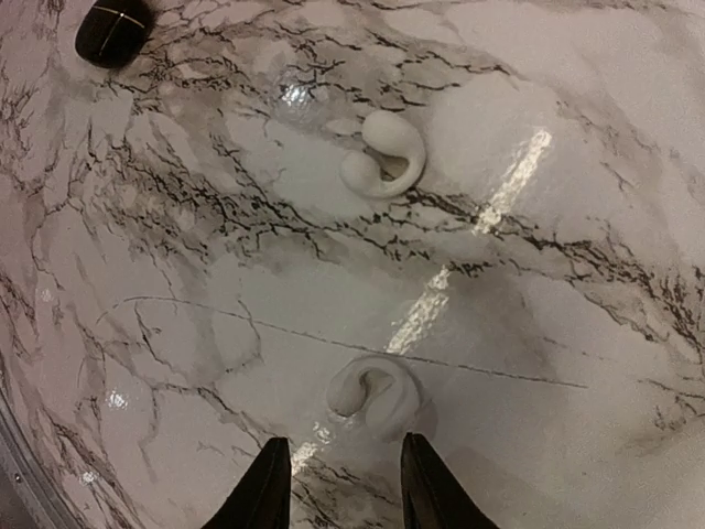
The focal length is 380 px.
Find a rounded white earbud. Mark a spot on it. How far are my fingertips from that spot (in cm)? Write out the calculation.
Where the fingertips would meet: at (347, 454), depth ≈ 9.4 cm
Rounded white earbud: at (390, 410), depth ≈ 11.4 cm
Ahead = object depth - fingertip depth = 11.4 - 9.4 = 2.0 cm
Right of the fingertips ≈ 1.4 cm
Down from the fingertips ≈ -0.5 cm
Straight-line distance = √(ahead² + right² + down²) = √(2.0² + 1.4² + (-0.5)²) = 2.5 cm
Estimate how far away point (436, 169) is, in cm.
11.1
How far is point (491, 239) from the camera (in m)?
0.105
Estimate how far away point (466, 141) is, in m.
0.108
